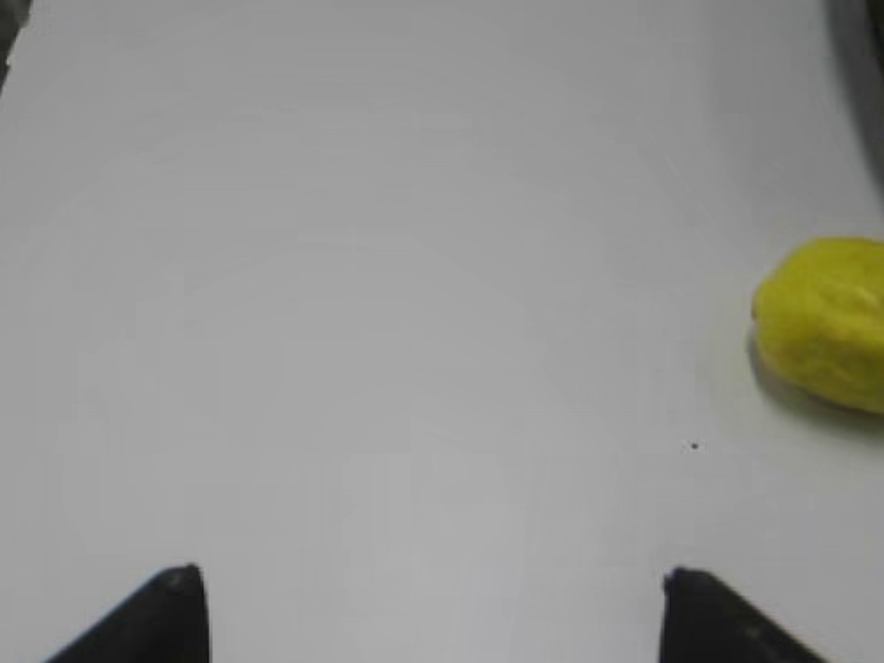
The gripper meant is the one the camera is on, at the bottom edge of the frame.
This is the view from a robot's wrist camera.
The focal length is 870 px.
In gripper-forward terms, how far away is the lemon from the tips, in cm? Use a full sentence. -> To be level with the lemon, the gripper must still advance 19.4 centimeters.
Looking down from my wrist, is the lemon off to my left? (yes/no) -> no
